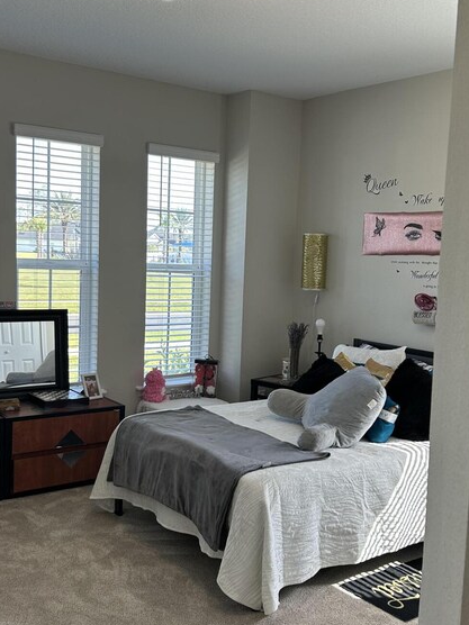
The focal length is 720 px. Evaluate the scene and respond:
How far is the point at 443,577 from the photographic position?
1.05 m

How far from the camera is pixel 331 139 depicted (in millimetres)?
5516

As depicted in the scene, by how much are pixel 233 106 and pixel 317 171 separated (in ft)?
2.71

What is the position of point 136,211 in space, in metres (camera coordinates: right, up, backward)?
(-0.71, 0.73, -5.29)

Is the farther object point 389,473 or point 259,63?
point 259,63

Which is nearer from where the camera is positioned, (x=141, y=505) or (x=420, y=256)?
(x=141, y=505)

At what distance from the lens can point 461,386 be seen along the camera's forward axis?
1.02 metres

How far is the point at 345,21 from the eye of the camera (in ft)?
12.5

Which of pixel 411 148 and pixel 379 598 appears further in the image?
pixel 411 148

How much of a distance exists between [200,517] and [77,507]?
3.89 feet

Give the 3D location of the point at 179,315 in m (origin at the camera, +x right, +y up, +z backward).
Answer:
(-0.43, -0.02, -5.64)

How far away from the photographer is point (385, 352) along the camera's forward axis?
4.61 m

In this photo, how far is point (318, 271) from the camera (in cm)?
547

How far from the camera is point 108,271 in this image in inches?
205

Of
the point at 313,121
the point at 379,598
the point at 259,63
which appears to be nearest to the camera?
the point at 379,598

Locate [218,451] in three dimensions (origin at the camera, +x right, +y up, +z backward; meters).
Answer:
(-0.08, -0.67, -3.48)

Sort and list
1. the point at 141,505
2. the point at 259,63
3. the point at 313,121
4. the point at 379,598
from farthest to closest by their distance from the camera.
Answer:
the point at 313,121 → the point at 259,63 → the point at 141,505 → the point at 379,598

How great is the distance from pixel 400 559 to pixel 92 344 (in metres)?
2.61

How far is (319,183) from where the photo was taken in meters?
5.63

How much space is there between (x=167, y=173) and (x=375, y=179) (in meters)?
1.54

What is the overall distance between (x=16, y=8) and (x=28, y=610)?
2.93m

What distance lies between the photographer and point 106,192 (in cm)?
514

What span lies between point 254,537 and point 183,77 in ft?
11.0
